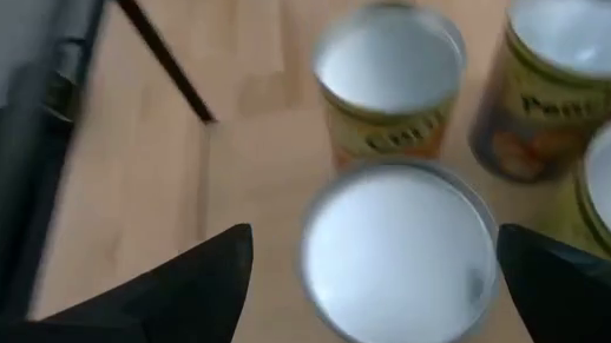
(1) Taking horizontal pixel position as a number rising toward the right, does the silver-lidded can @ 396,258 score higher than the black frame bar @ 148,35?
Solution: yes
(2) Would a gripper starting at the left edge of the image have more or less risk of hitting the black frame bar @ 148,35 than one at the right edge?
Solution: more
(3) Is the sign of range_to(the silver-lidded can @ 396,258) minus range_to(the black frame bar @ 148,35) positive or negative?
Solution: negative
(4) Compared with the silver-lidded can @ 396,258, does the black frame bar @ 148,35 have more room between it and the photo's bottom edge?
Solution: yes
